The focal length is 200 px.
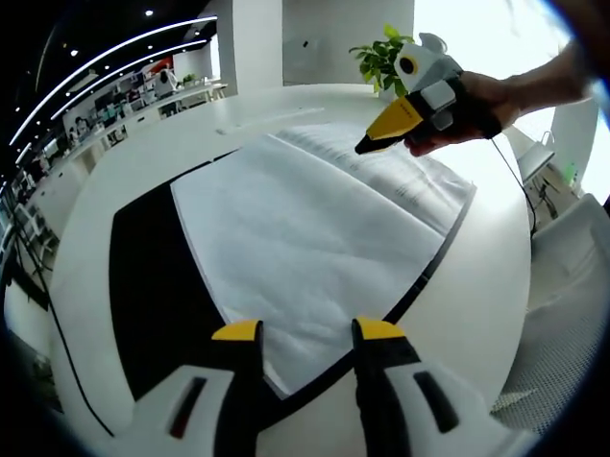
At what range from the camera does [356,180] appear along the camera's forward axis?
221 millimetres

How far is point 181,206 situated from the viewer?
0.21 meters

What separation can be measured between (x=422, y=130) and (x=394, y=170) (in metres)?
0.09

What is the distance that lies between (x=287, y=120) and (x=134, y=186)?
348 millimetres

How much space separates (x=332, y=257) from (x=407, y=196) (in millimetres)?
119

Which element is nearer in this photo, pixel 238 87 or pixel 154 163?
pixel 154 163

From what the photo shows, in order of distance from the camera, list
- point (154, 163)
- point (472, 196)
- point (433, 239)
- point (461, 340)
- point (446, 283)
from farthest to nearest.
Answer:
1. point (154, 163)
2. point (472, 196)
3. point (433, 239)
4. point (446, 283)
5. point (461, 340)

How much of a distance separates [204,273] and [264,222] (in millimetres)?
71

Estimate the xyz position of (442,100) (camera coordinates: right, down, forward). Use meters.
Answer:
(0.111, -0.104, 0.111)

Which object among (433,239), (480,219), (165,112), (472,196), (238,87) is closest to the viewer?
(433,239)

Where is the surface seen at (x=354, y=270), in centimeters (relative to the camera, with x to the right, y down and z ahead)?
(3.7, 3.1, 14.7)

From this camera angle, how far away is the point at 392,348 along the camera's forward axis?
69mm

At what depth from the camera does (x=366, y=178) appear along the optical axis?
0.22 meters

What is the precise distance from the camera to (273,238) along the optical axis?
17.0 centimetres

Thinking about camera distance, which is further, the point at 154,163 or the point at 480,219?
the point at 154,163

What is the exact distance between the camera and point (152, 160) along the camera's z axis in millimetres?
321

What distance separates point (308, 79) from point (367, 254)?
345.2cm

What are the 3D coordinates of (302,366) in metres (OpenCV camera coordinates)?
(-0.002, 0.083, 0.101)

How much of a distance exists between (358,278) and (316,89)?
97.3 cm

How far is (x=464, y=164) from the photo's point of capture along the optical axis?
0.986 feet

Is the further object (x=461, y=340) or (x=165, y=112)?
(x=165, y=112)

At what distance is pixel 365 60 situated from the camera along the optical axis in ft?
2.00

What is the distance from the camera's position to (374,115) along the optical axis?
0.47 m
